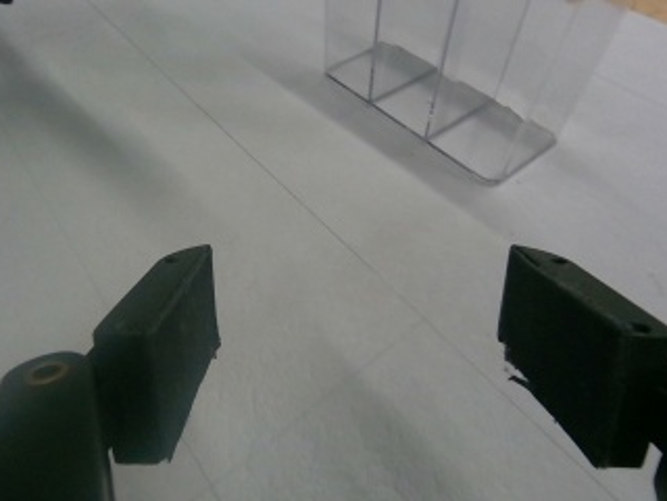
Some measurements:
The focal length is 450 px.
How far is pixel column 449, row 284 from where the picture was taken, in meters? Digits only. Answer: 0.182
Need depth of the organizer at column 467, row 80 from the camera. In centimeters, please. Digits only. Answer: 19.4
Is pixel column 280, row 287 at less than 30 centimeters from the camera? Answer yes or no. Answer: yes
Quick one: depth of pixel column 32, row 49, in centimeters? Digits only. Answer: 28.2
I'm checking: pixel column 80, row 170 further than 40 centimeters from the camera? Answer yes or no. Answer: no
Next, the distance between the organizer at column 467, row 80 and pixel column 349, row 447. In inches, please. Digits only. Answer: 6.0
